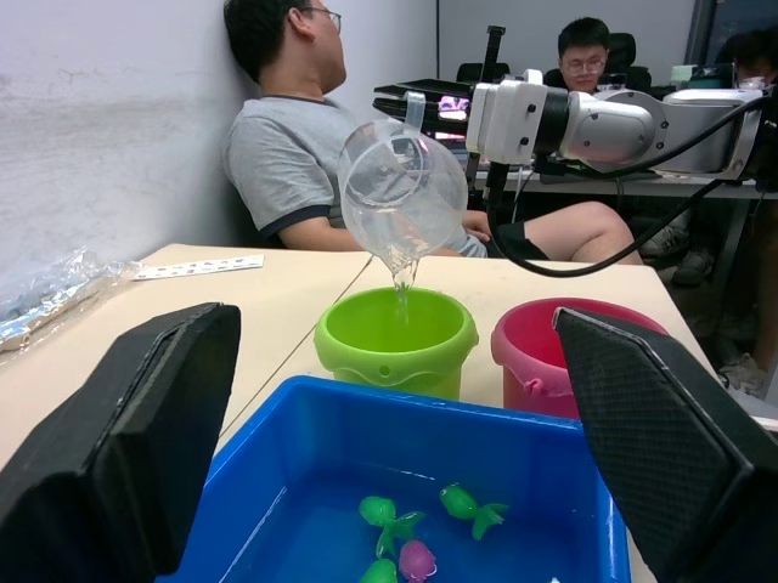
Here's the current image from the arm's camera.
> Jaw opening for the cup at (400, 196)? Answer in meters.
0.097 meters wide.
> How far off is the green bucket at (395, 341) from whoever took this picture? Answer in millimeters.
It's about 408 millimeters away.
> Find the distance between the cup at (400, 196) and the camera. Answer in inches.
Close to 13.8 inches.
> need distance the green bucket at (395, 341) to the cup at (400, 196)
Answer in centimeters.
12.7 centimeters or so.
